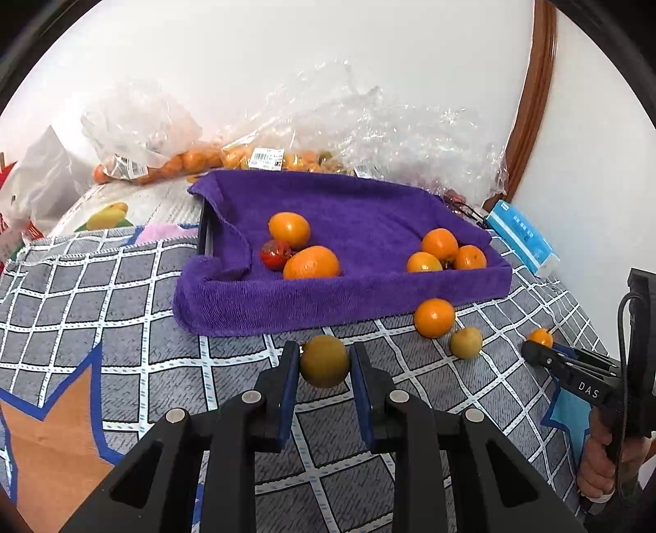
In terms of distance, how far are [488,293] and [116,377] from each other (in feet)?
1.100

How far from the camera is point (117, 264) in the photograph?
16.8 cm

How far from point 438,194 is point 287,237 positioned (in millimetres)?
337

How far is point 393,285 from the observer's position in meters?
0.175

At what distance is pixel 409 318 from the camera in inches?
7.86

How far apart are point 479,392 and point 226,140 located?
0.481 m

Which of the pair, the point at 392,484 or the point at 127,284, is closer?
the point at 392,484

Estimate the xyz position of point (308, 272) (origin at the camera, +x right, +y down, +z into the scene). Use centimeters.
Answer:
(-1.0, -0.8, 16.2)

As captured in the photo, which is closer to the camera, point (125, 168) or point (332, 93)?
point (125, 168)

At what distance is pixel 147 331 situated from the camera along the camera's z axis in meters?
0.136

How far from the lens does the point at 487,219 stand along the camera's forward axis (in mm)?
416

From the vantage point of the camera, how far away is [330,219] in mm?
287

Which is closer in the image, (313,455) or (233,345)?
(313,455)

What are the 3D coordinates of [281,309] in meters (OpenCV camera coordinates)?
(-0.026, 0.015, 0.151)

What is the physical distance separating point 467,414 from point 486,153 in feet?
1.972

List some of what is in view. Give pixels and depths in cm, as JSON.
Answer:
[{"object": "tray", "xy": [340, 293], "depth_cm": 16.1}, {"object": "checked cloth", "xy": [123, 288], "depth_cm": 15.5}, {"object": "small green fruit", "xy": [467, 342], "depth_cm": 16.7}, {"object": "green-brown fruit", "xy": [324, 360], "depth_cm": 10.9}]

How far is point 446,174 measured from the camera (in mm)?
381

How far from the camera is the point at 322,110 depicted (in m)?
0.356
